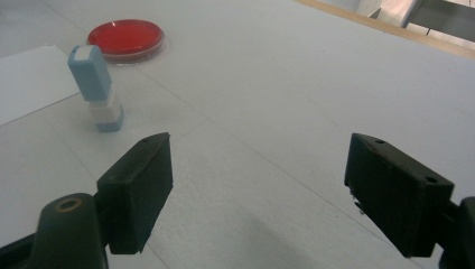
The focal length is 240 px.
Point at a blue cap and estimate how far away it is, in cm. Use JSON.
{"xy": [86, 63], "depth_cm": 14.7}
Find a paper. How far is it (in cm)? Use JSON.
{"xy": [38, 83], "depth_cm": 22.2}
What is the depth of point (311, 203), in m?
0.16
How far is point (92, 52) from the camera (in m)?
0.15
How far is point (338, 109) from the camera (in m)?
0.22
